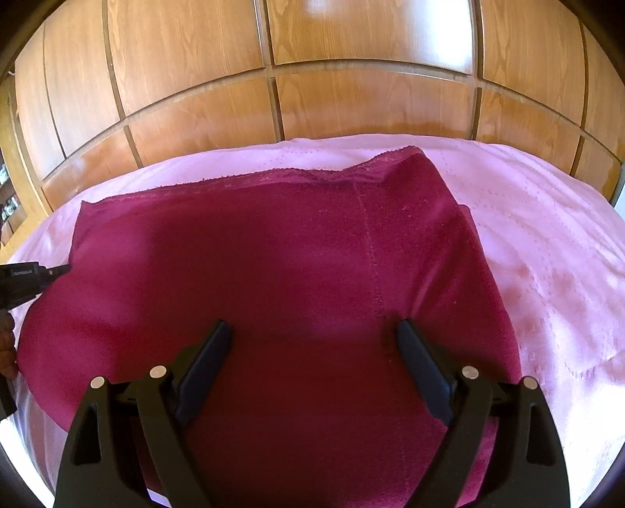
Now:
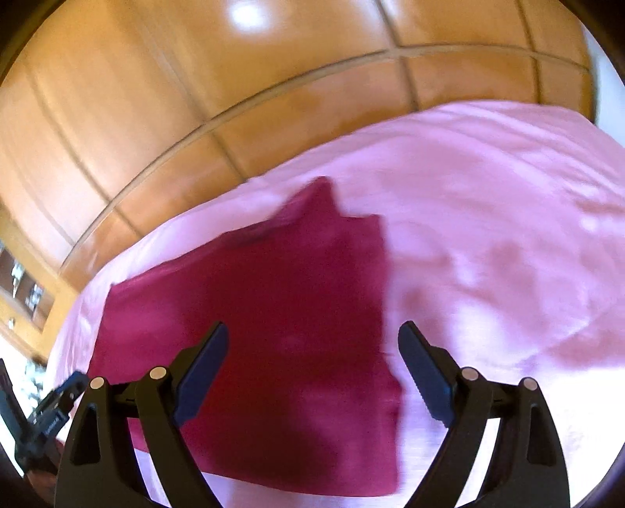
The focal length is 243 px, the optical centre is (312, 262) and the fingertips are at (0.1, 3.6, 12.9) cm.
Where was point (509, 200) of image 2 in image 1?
[559, 240]
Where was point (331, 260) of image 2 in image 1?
[421, 234]
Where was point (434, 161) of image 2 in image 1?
[499, 185]
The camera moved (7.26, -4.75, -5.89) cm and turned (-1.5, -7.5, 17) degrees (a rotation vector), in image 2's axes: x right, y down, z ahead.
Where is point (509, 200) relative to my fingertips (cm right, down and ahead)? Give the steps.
In image 1: (559, 240)
Lens distortion: too large to triangulate
Estimated depth ≈ 17.7 cm
Right of the camera ≈ 19.7 cm
Down from the camera ≈ -6.2 cm
From the fingertips = (right, down, depth) - fingertips = (19.7, -6.2, 17.7) - (0.1, 3.6, 12.9) = (19.6, -9.8, 4.8) cm
Between the fingers? no
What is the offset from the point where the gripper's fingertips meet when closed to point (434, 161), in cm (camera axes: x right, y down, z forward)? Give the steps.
In image 1: (499, 185)
Lens distortion: too large to triangulate
Estimated depth ≈ 25.3 cm
Right of the camera ≈ 15.1 cm
Down from the camera ≈ -12.5 cm
From the fingertips = (right, down, depth) - fingertips = (15.1, -12.5, 25.3) - (0.1, 3.6, 12.9) = (15.0, -16.1, 12.4) cm
Between the fingers? no
